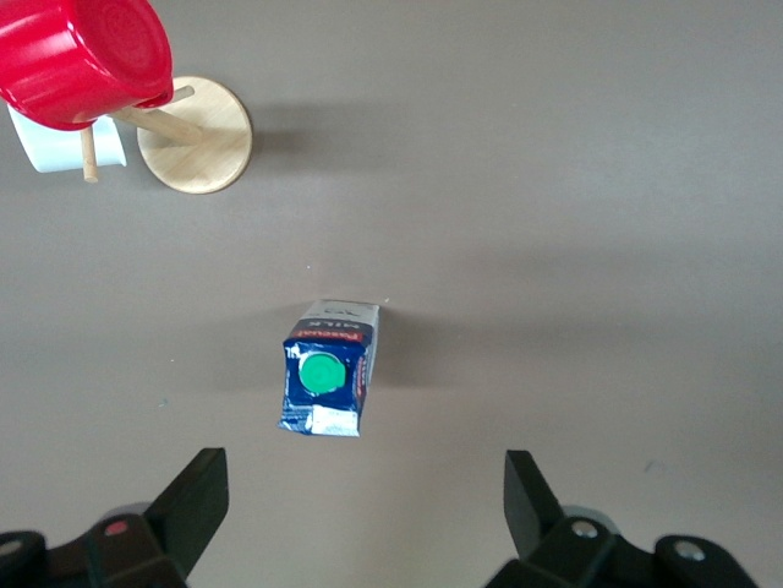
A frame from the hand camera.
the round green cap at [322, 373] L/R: left
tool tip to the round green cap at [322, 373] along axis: 21.0 cm
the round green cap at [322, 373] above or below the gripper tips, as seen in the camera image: above
